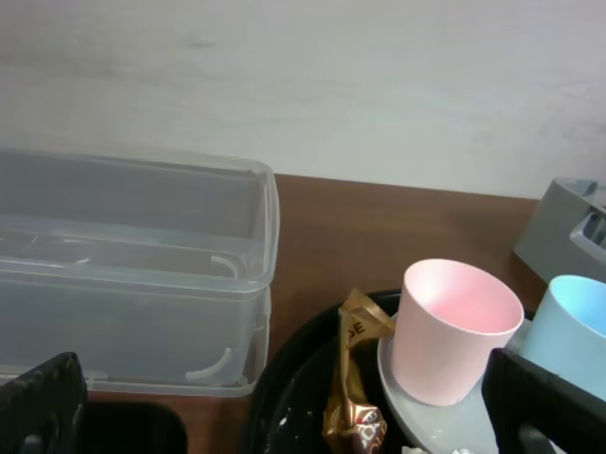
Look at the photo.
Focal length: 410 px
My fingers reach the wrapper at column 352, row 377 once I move 45 millimetres to the right, 142 millimetres down and 135 millimetres forward.
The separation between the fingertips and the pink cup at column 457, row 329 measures 187 millimetres.
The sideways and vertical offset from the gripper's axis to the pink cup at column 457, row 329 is 104 millimetres to the right and 92 millimetres down.
